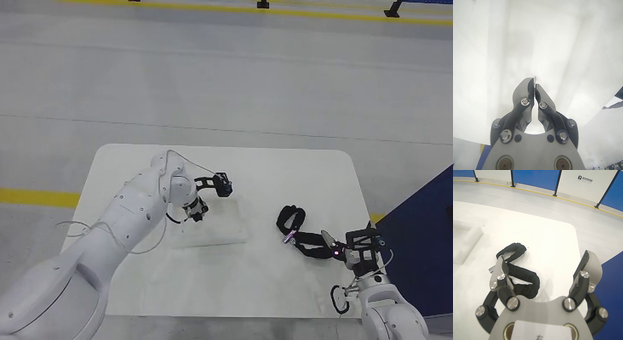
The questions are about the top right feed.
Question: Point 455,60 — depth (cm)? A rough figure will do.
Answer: It's 16 centimeters away.

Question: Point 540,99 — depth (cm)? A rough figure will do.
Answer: It's 10 centimeters away.

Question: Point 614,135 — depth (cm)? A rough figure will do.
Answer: It's 169 centimeters away.

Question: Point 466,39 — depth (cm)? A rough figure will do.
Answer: It's 14 centimeters away.

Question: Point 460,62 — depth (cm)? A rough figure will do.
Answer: It's 16 centimeters away.

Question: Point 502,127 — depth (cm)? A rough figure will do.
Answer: It's 7 centimeters away.

